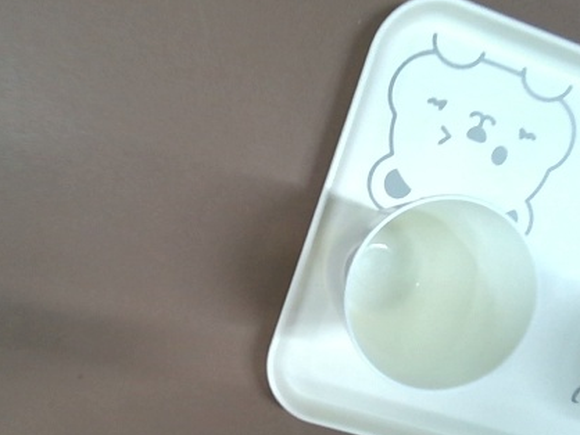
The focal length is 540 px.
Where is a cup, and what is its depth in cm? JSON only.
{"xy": [440, 288], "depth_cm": 28.2}
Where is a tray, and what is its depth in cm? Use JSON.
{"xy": [478, 104], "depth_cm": 26.9}
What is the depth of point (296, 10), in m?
0.259
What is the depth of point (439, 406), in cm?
29.5
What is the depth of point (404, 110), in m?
0.266
